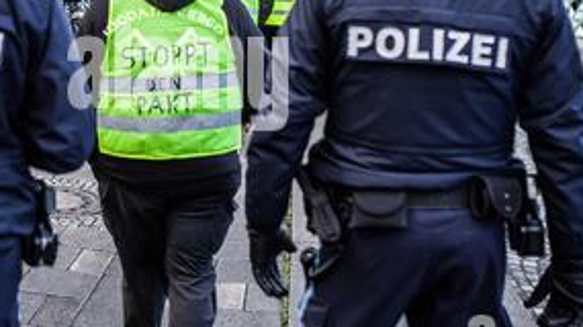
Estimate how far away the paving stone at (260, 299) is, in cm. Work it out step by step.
Edge pixels: (244, 306), (280, 306)
Real span ≈ 17.9 cm
Span in the image = 280 − 244 = 36 px
Focal length ≈ 1020 px
Distance from the camera = focal length × real span ÷ span in the image = 1020 × 17.9 ÷ 36 = 507.2 cm
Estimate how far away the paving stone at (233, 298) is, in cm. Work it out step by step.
Edge pixels: (217, 296), (246, 296)
Real span ≈ 14.6 cm
Span in the image = 246 − 217 = 29 px
Distance from the camera = focal length × real span ÷ span in the image = 1020 × 14.6 ÷ 29 = 513.5 cm
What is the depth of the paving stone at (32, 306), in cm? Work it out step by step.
Edge pixels: (29, 292), (29, 324)
Real span ≈ 15.0 cm
Span in the image = 324 − 292 = 32 px
Distance from the camera = focal length × real span ÷ span in the image = 1020 × 15.0 ÷ 32 = 478.1 cm
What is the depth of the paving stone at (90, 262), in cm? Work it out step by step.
Edge pixels: (68, 269), (112, 255)
Real span ≈ 25.3 cm
Span in the image = √((112 − 68)² + (269 − 255)²) = 46 px
Distance from the camera = focal length × real span ÷ span in the image = 1020 × 25.3 ÷ 46 = 561.0 cm
